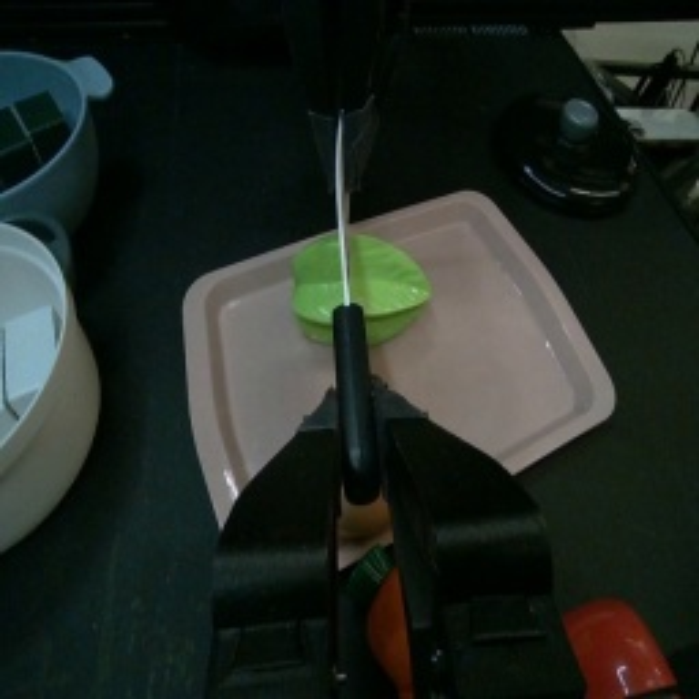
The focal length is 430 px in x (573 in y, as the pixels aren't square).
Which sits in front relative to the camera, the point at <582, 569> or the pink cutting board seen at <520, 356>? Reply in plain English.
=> The point at <582, 569> is closest.
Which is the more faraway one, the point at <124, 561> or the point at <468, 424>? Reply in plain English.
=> The point at <468, 424> sits farther back.
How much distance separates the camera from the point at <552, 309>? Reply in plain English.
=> Close to 26.1 centimeters.
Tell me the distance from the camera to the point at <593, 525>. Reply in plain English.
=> 21.8 centimeters.
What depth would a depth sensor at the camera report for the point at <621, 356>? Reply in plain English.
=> Approximately 26.7 centimeters.
